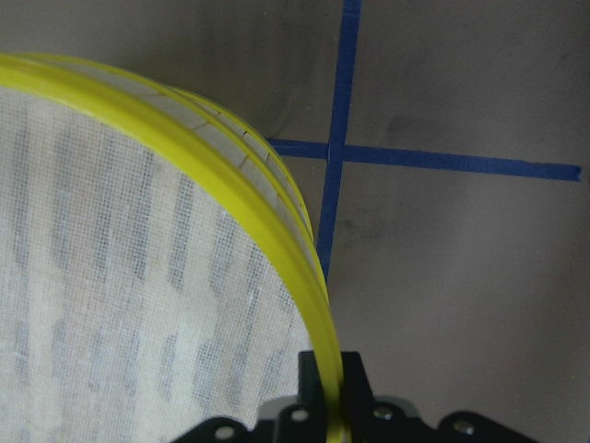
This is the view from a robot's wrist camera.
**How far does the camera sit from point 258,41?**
Approximately 24.0 cm.

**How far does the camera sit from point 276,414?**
Approximately 11.9 cm.

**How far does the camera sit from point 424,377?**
Approximately 32.1 cm.

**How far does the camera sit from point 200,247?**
Approximately 15.4 cm.

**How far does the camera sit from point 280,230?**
Approximately 11.7 cm.

